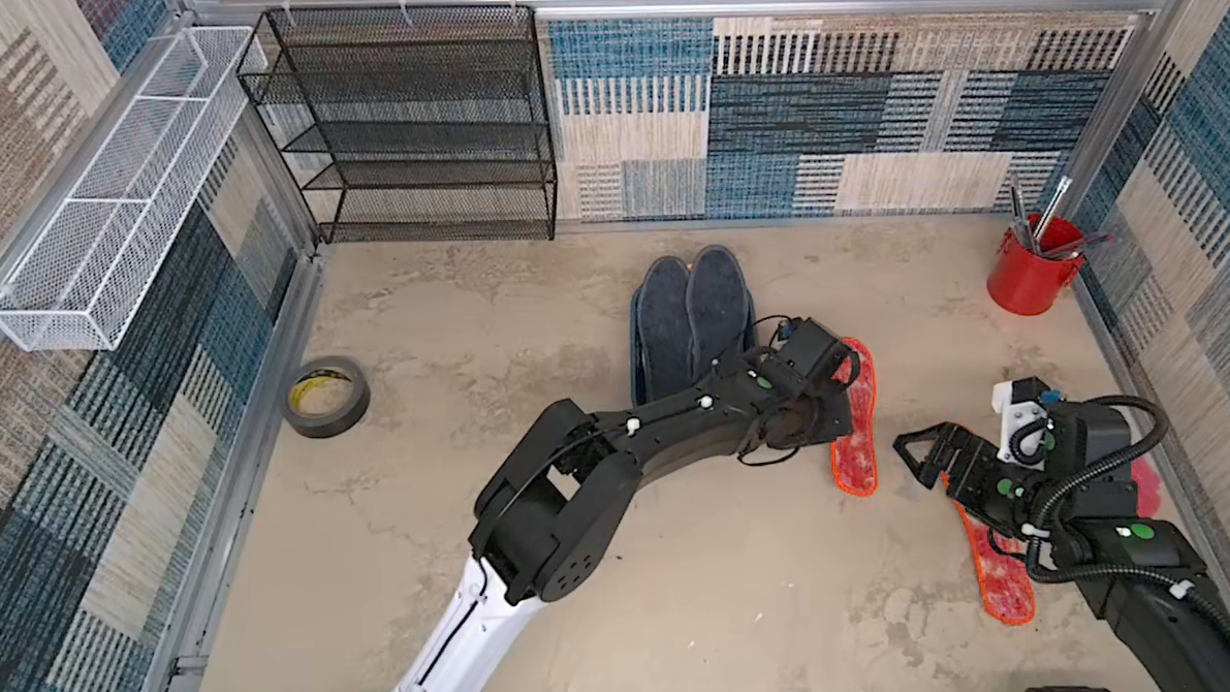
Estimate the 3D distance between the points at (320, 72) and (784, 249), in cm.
70.3
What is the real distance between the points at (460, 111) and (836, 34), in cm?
52.4
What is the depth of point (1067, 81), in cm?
108.3
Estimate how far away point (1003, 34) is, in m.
1.025
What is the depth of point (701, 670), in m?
0.826
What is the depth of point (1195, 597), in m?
0.542
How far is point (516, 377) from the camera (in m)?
1.061
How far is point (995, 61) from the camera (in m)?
1.062
